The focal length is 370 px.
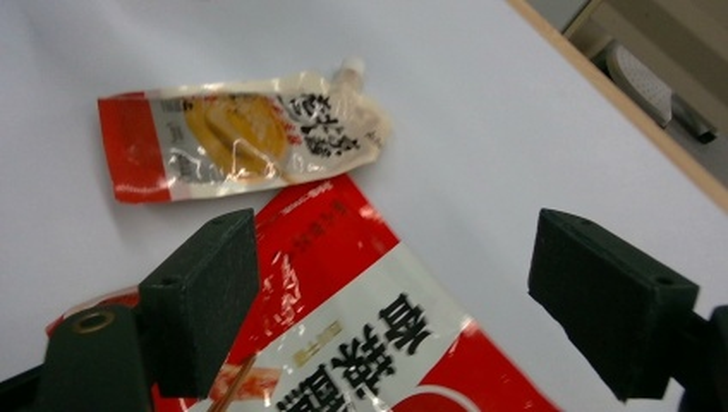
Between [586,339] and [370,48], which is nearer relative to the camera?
[586,339]

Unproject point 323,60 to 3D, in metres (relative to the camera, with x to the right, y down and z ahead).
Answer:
(-0.030, -0.108, 0.279)

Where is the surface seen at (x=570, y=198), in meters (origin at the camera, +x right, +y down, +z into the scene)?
(0.159, -0.005, 0.285)

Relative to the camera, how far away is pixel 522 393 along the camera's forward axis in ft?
0.617

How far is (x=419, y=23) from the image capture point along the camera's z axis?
34.7cm

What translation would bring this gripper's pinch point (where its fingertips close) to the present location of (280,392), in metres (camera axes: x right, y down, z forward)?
(-0.042, 0.069, 0.037)

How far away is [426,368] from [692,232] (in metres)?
0.283

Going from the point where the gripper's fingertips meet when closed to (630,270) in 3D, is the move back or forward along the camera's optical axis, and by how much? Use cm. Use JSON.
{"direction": "back", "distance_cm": 4.2}

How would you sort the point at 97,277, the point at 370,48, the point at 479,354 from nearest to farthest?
the point at 97,277 → the point at 479,354 → the point at 370,48

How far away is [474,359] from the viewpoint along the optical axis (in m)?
0.191

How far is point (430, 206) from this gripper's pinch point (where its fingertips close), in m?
0.131

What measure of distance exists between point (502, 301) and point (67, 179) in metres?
0.238

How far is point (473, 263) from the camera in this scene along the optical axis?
22.6 centimetres

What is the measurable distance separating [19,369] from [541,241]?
0.609ft

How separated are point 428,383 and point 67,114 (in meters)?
0.230

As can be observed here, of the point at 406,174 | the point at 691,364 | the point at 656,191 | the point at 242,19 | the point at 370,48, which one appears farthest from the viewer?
the point at 656,191

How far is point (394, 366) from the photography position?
0.575 feet

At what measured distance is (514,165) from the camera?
0.284 m

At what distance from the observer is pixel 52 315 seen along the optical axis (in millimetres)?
150

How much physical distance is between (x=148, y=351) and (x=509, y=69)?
0.373 metres

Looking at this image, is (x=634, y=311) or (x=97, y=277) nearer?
(x=634, y=311)

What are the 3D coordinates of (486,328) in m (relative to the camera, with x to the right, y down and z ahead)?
(0.069, 0.069, 0.207)

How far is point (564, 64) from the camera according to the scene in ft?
1.281

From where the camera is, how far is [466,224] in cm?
24.0

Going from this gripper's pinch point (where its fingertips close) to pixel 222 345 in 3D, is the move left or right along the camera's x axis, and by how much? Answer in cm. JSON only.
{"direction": "left", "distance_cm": 3.7}

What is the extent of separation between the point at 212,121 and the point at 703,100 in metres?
1.441

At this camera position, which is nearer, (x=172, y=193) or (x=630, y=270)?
(x=630, y=270)
